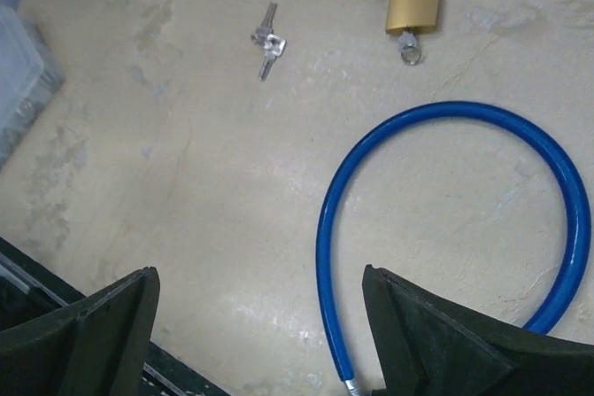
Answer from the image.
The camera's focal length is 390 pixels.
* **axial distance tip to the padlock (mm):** 227
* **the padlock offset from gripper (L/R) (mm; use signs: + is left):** -116
